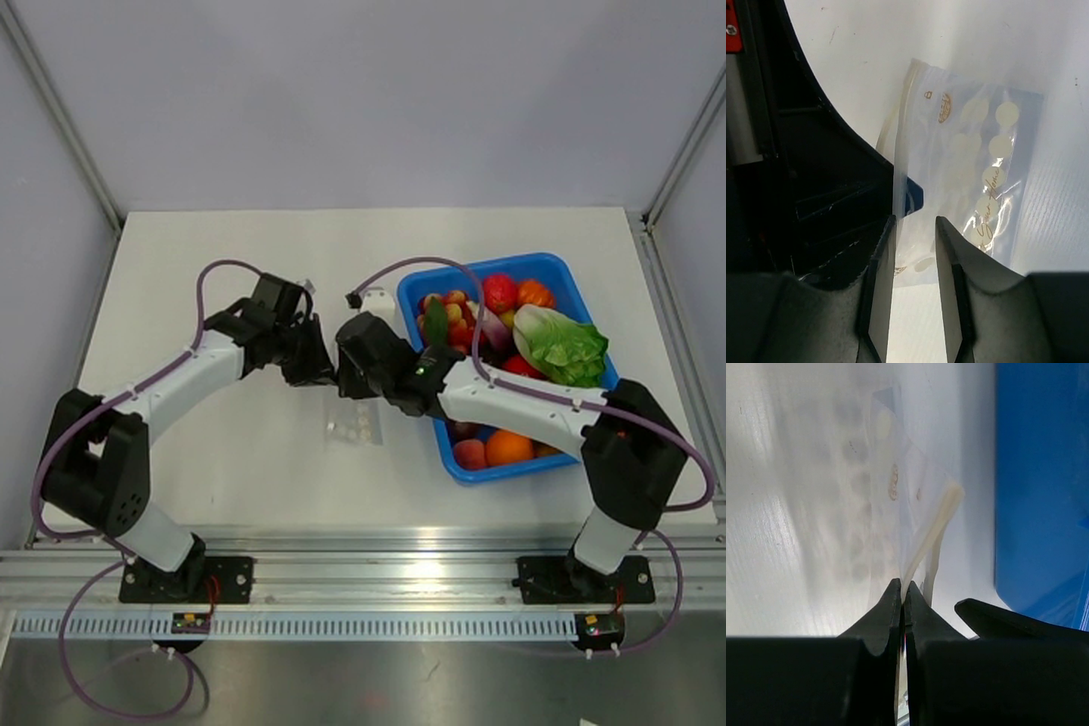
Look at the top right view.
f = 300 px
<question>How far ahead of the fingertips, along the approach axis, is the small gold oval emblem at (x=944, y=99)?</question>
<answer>14.3 centimeters or so.</answer>
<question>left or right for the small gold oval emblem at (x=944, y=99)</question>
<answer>From what I can see, right.</answer>
